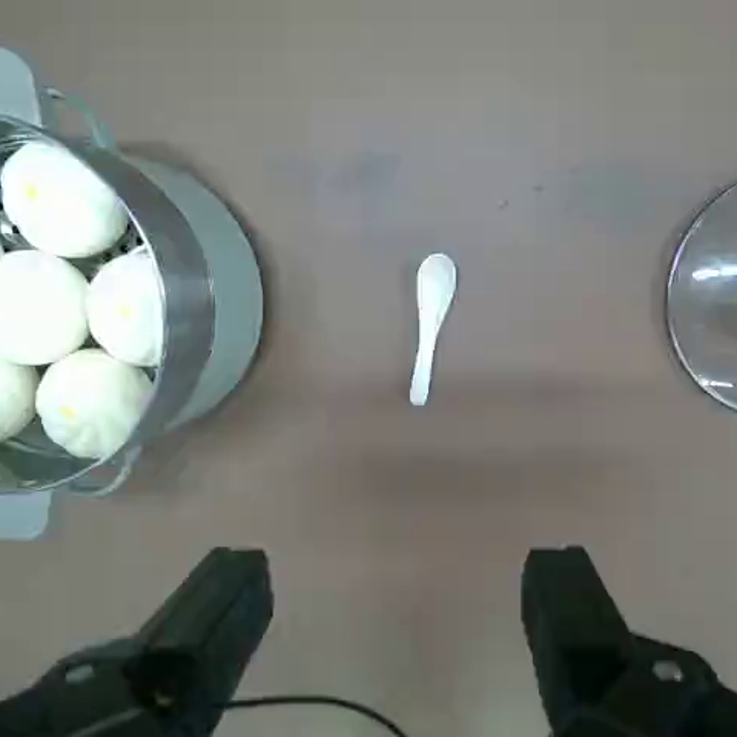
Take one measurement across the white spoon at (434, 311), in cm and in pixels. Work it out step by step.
Physical size ~ 13.2 cm
Edges: (429, 390), (438, 253)
Size in the image = sqrt((438 - 429)**2 + (390 - 253)**2) = 137 px
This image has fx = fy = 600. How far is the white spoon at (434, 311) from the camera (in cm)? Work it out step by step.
Depth = focal length * physical size / size in the image = 600 * 13.2 / 137 = 57.8 cm
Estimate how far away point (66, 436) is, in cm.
40.7
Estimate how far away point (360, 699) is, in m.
0.65
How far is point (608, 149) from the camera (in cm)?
54.4
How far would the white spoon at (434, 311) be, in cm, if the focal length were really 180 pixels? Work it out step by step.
Depth = focal length * physical size / size in the image = 180 * 13.2 / 137 = 17.3 cm
